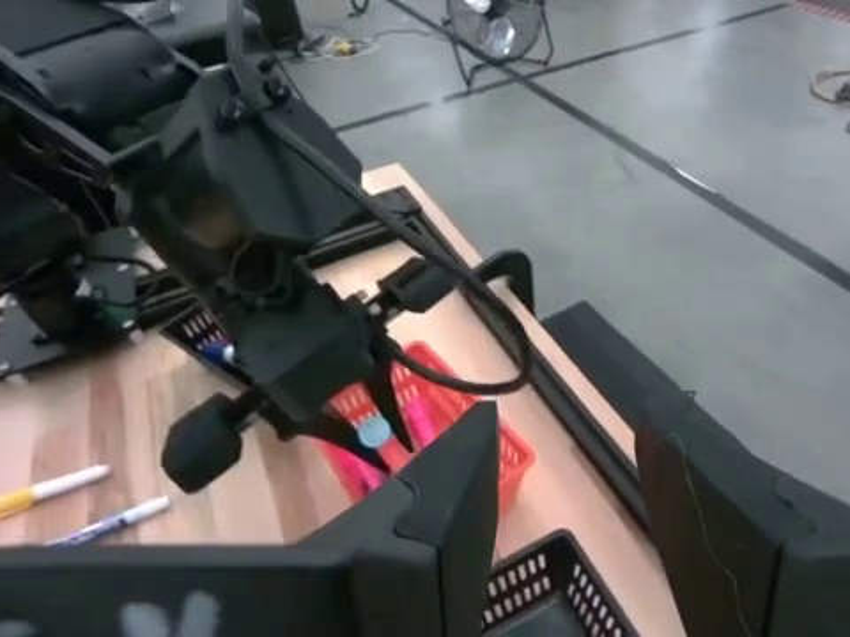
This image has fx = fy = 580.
**Question:** relative position of the orange basket @ (519,453) wrt fingertips in gripper coords
**Answer:** Relative to the jaws and in their own frame, the orange basket @ (519,453) is 0.6 cm left, 17.2 cm down and 24.6 cm forward.

**Question:** 32 cm forward along the gripper axis — would that still leave it short of the black basket @ (551,598)? Return a boolean.
**Answer:** False

